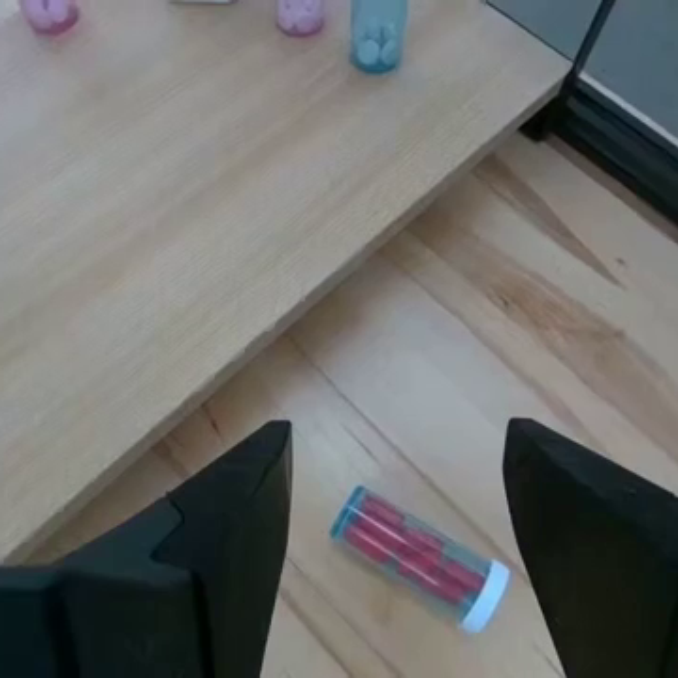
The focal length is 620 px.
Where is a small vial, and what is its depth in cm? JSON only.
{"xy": [458, 581], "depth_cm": 21.6}
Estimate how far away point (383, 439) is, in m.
0.253
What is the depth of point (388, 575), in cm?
23.3
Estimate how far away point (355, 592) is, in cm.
23.1
